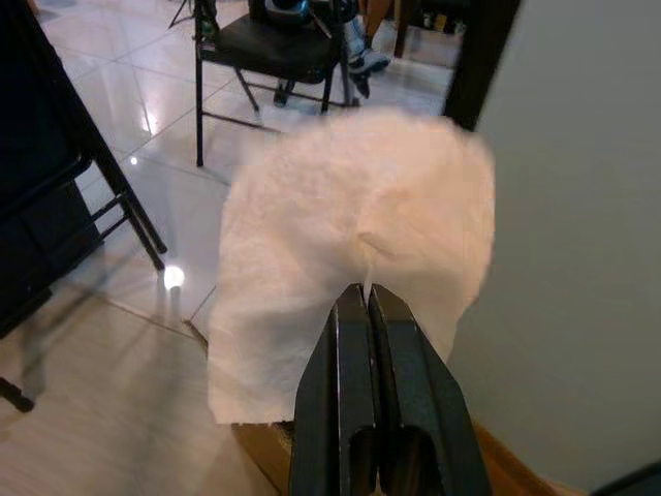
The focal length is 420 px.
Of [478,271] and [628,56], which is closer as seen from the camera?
[478,271]

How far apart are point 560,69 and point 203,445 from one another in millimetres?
831

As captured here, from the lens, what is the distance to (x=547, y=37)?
27.5 centimetres

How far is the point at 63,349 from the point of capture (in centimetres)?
89.3

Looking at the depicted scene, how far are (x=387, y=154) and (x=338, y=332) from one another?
0.054 metres

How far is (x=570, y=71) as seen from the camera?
285 mm

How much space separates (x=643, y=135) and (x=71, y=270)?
1144 millimetres

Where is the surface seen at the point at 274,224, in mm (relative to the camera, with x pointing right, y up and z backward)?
(-17, 6, -123)

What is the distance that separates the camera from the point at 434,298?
0.381 feet

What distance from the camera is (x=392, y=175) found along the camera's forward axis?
0.365 ft

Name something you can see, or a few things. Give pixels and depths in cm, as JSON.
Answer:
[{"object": "white paper towel", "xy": [351, 259], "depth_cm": 11.0}]

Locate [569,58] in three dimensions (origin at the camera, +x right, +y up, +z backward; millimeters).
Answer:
(158, 124, -279)

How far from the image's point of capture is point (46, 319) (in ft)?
3.075

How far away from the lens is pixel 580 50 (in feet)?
0.898

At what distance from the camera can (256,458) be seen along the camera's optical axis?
76.0 centimetres

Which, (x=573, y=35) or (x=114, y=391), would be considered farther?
(x=114, y=391)

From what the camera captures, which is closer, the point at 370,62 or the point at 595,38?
the point at 595,38
